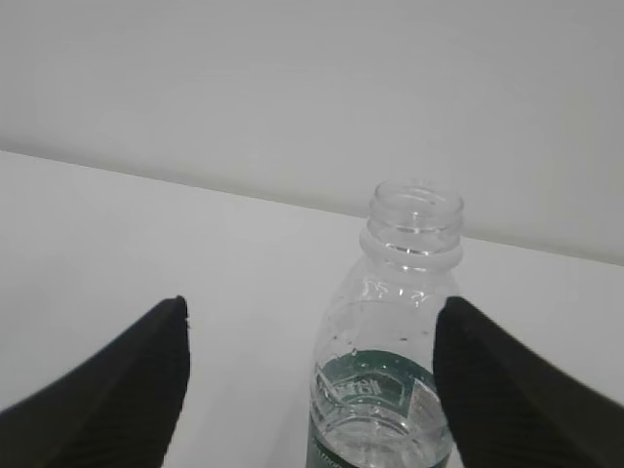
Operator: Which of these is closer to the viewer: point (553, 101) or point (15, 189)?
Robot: point (553, 101)
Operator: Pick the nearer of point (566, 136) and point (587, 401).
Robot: point (587, 401)
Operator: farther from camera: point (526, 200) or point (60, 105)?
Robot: point (60, 105)
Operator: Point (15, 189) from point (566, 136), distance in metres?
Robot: 0.53 m
